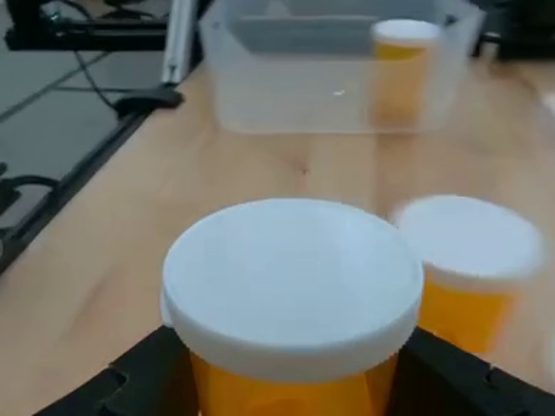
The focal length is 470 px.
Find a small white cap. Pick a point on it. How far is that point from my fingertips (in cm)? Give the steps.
Where the fingertips would meet: pixel (292, 327), depth: about 10.9 cm
Small white cap: pixel (400, 33), depth: about 32.1 cm
Ahead = object depth - fingertip depth = 32.1 - 10.9 = 21.2 cm
Right of the fingertips: about 9.6 cm
Down from the fingertips: about -16.7 cm
Straight-line distance = sqrt(ahead^2 + right^2 + down^2) = sqrt(21.2^2 + 9.6^2 + (-16.7)^2) = 28.6 cm
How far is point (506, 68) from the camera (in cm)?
46.5
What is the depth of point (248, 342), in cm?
7.0
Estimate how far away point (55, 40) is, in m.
0.600
